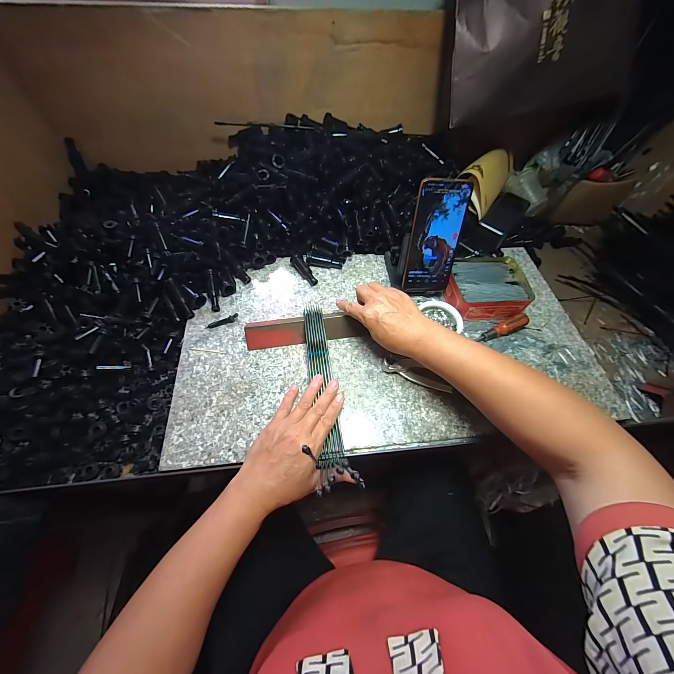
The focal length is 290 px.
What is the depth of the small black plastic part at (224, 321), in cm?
45.0
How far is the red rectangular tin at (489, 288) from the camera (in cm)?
48.4
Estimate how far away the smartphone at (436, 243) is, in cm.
43.9
